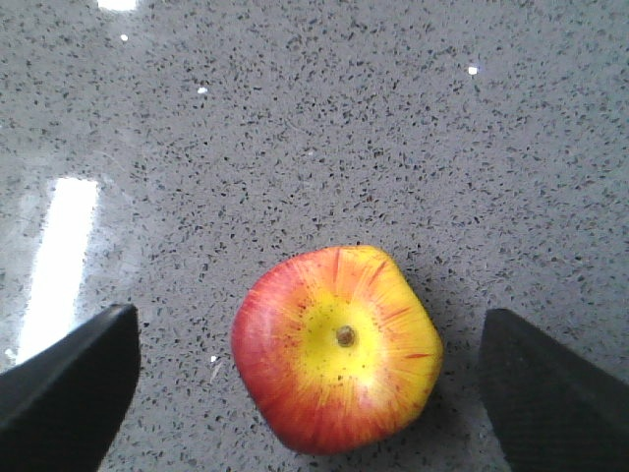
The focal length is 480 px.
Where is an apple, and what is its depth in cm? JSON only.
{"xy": [337, 348], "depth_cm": 14.8}
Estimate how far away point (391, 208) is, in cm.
22.3
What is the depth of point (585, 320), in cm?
21.2
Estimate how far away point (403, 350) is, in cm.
14.3
